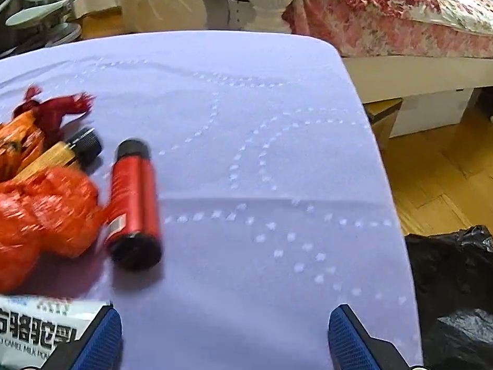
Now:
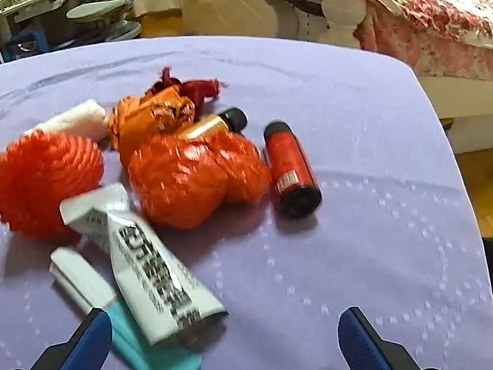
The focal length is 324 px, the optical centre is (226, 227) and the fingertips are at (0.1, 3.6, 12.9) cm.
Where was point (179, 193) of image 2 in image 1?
out of view
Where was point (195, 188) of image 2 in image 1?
[0, 247]
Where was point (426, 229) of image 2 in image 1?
[323, 272]
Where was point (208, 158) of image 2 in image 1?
[18, 207]
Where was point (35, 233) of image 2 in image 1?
out of view
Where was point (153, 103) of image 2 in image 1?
out of view
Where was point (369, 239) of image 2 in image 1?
[231, 294]
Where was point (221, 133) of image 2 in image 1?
[47, 171]
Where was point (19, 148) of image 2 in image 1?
out of view
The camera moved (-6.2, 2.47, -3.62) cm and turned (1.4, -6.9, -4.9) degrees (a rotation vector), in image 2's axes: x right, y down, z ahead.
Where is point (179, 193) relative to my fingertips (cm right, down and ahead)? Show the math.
In image 1: out of view, so can't triangulate
Estimated depth ≈ 14.7 cm
Right of the camera = (x - centre x) · depth / focal length = (179 - 226) · 14.7 / 324 = -2.1 cm
Down from the camera = (y - centre y) · depth / focal length = (193 - 227) · 14.7 / 324 = -1.5 cm
From the fingertips = (right, down, depth) - fingertips = (-2.1, -1.5, 14.7) - (0.1, 3.6, 12.9) = (-2.2, -5.1, 1.8) cm
Between the fingers? no
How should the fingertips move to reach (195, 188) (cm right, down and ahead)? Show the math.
In image 1: (0, 247)
Lens distortion: too large to triangulate
Estimated depth ≈ 14.9 cm
Right of the camera = (x - centre x) · depth / focal length = (195 - 226) · 14.9 / 324 = -1.4 cm
Down from the camera = (y - centre y) · depth / focal length = (188 - 227) · 14.9 / 324 = -1.8 cm
From the fingertips = (right, down, depth) - fingertips = (-1.4, -1.8, 14.9) - (0.1, 3.6, 12.9) = (-1.5, -5.4, 2.0) cm
Between the fingers? no
